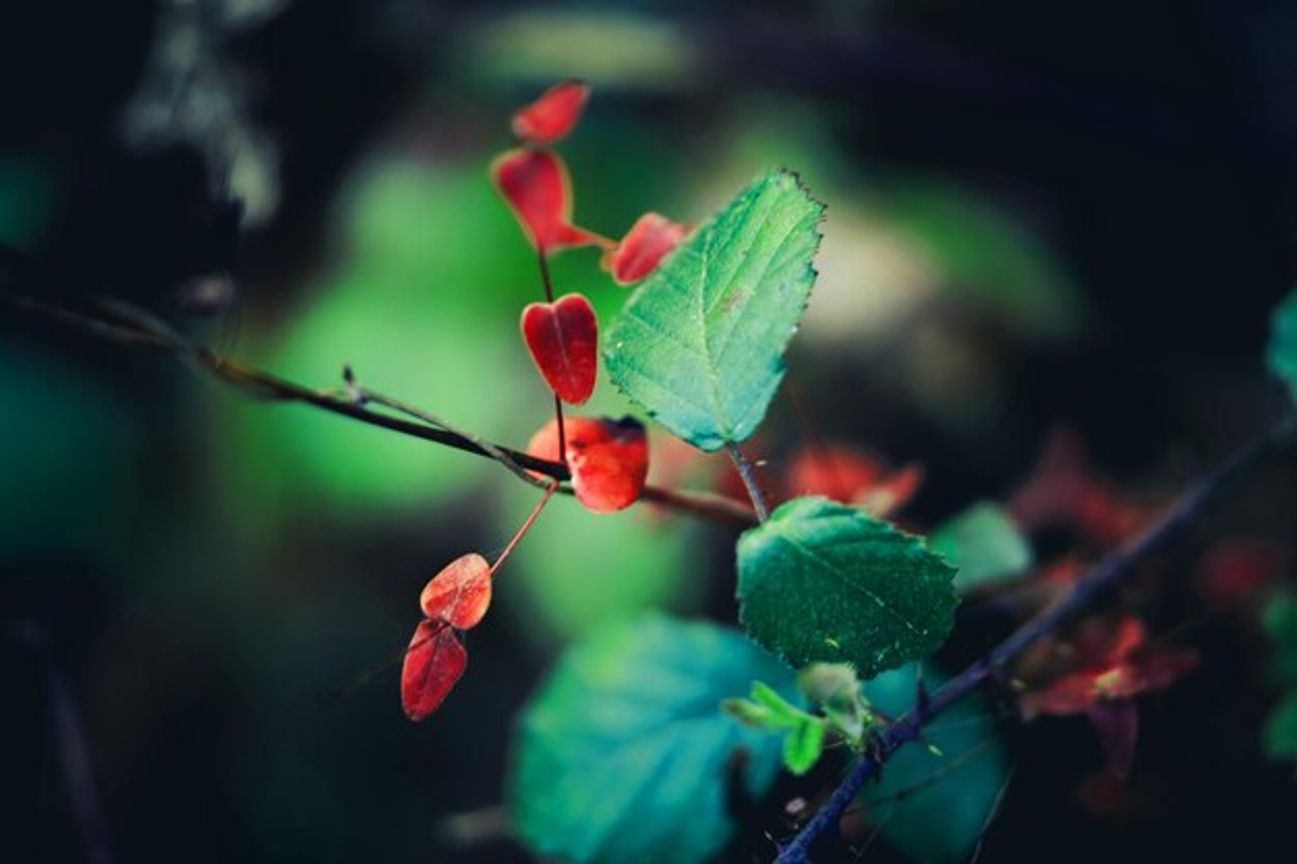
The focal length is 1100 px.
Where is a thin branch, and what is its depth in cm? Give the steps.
Location: (556, 396)
Opposite edges: (541, 249), (564, 463)
Span in pixels = sqrt((564 - 541)^2 + (463 - 249)^2) = 215 px
Physical span ≈ 3.3 cm
Depth = focal length * physical span / span in pixels = 1100 * 3.3 / 215 = 16.9 cm
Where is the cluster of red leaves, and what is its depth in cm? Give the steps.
Location: (564, 373)
Opposite edges: (434, 709), (589, 94)
Span in pixels = sqrt((589 - 434)^2 + (709 - 94)^2) = 634 px
Physical span ≈ 9.7 cm
Depth = focal length * physical span / span in pixels = 1100 * 9.7 / 634 = 16.8 cm
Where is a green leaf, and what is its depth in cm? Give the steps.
Location: (719, 315)
Opposite edges: (661, 423), (796, 179)
Span in pixels = sqrt((796 - 661)^2 + (423 - 179)^2) = 279 px
Physical span ≈ 4.2 cm
Depth = focal length * physical span / span in pixels = 1100 * 4.2 / 279 = 16.6 cm
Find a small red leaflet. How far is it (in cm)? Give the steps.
Location: (599, 458)
Opposite edges: (541, 427), (643, 483)
Span in pixels = sqrt((643 - 541)^2 + (483 - 427)^2) = 116 px
Physical span ≈ 1.8 cm
Depth = focal length * physical span / span in pixels = 1100 * 1.8 / 116 = 17.1 cm
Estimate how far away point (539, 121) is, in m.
0.184
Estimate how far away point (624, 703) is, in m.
0.249
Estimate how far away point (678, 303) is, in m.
0.168
